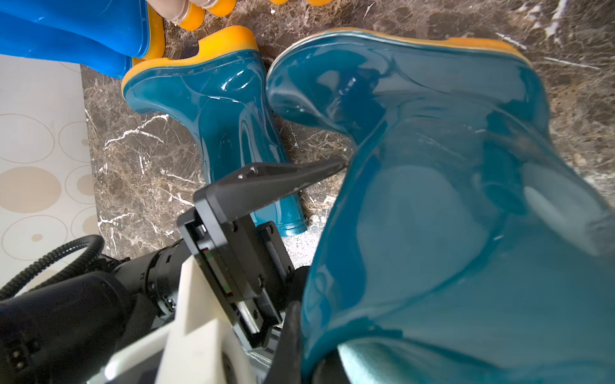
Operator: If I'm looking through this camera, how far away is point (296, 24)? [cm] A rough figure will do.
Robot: ~30cm
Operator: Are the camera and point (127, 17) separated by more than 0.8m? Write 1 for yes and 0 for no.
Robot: 0
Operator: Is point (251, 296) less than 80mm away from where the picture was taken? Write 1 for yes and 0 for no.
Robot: 0
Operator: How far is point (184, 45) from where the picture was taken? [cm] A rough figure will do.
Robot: ~38cm
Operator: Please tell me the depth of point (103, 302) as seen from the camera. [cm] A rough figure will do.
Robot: ~13cm
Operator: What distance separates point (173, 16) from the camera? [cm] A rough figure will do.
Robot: ~33cm
